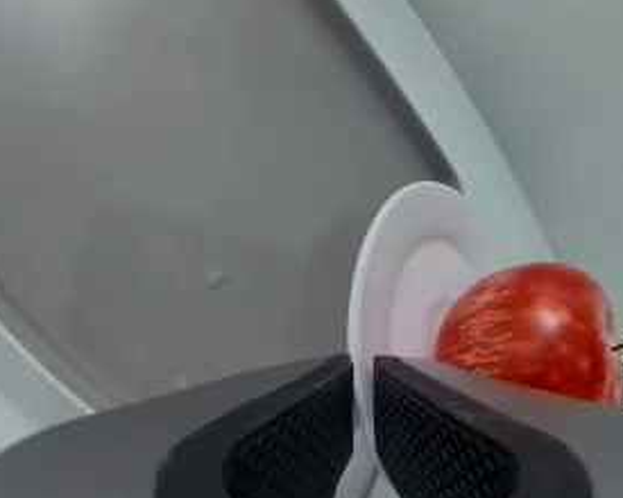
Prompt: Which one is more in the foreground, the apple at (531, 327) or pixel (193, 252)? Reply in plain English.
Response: Going with the apple at (531, 327).

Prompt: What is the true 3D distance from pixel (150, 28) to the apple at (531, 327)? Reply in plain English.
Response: ~21.0 cm

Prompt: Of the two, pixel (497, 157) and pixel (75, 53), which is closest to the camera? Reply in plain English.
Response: Pixel (75, 53), I think.

